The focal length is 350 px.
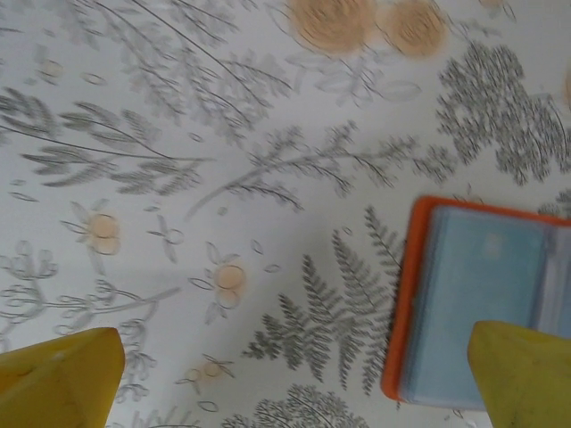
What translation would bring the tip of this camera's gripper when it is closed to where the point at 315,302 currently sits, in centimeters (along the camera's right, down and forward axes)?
(1.1, 0.7, 7.0)

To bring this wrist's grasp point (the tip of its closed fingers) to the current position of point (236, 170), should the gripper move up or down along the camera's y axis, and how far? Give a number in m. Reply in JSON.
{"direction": "up", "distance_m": 0.054}

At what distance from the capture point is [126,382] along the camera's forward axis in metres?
0.153

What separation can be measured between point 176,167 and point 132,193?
0.022m

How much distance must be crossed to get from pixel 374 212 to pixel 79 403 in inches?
5.18

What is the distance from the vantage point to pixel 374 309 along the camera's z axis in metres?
0.168

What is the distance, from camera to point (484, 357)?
87mm

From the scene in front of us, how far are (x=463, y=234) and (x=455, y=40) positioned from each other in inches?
3.69

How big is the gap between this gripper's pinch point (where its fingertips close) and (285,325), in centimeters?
7.1

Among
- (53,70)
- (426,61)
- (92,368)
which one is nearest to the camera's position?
(92,368)

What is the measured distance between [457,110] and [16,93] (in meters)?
0.195

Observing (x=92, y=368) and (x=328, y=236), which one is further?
(x=328, y=236)

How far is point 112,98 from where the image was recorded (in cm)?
14.5

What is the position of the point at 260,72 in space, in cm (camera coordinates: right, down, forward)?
(-1.2, -6.3, 15.3)

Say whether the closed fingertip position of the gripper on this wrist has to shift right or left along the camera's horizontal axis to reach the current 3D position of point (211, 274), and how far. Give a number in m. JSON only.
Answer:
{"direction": "left", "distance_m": 0.036}

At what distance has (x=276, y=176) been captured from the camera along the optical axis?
0.516 feet

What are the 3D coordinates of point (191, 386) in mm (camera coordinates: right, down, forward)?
(-44, 78, 157)

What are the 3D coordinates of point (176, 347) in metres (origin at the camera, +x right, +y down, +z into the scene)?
(-0.050, 0.060, 0.155)

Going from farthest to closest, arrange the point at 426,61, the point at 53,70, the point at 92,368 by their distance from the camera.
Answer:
the point at 426,61 → the point at 53,70 → the point at 92,368

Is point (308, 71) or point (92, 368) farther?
point (308, 71)

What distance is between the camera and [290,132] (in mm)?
157

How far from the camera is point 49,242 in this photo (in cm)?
14.5

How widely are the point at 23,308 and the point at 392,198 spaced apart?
0.555 feet

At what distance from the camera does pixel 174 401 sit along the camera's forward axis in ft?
0.514

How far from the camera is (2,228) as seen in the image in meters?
0.142

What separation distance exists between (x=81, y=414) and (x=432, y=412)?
0.543ft
